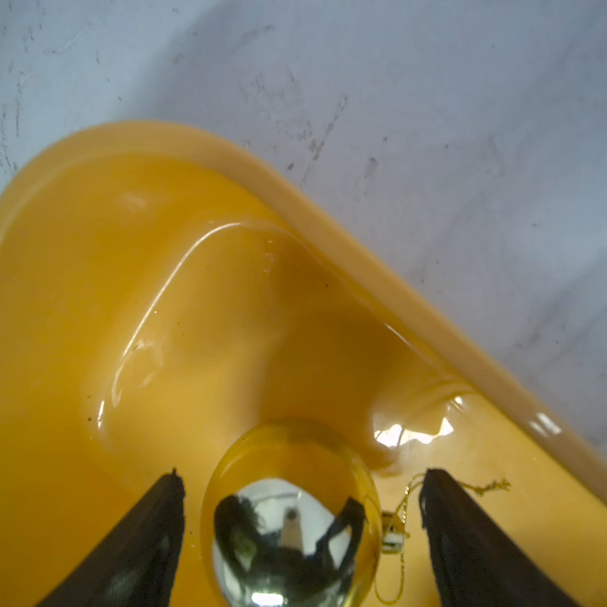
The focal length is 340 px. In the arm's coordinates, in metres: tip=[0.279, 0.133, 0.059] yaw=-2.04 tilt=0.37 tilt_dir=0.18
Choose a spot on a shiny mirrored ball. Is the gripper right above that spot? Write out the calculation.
Shiny mirrored ball: at (293, 531)
Where the gripper would land: (326, 415)
Error right in the image ≈ -0.003 m
Error up in the image ≈ -0.015 m
Image right, in the arm's axes = (cos(yaw), sin(yaw)) = (cos(-2.04), sin(-2.04)) = (-0.452, -0.892)
Image up, in the arm's axes = (-sin(yaw), cos(yaw)) = (0.892, -0.452)
Move = error right × image right + error up × image up = -0.003 × (-0.452, -0.892) + (-0.015) × (0.892, -0.452) = (-0.012, 0.009) m
New position = tip + move = (0.279, 0.133) + (-0.012, 0.009) = (0.267, 0.142) m
Distance to move = √((-0.012)² + 0.009²) = 0.015 m
Lined up (within 0.02 m)? 0.015 < 0.02, so yes
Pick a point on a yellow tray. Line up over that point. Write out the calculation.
Yellow tray: at (30, 315)
Where the gripper would land: (326, 415)
Error right in the image ≈ -0.082 m
Error up in the image ≈ 0.044 m
Image right, in the arm's axes = (cos(yaw), sin(yaw)) = (cos(-2.04), sin(-2.04)) = (-0.452, -0.892)
Image up, in the arm's axes = (-sin(yaw), cos(yaw)) = (0.892, -0.452)
Move = error right × image right + error up × image up = -0.082 × (-0.452, -0.892) + 0.044 × (0.892, -0.452) = (0.076, 0.053) m
New position = tip + move = (0.279, 0.133) + (0.076, 0.053) = (0.355, 0.186) m
Distance to move = √(0.076² + 0.053²) = 0.093 m
Lined up before moving (within 0.02 m)? 0.093 ≥ 0.02, so no
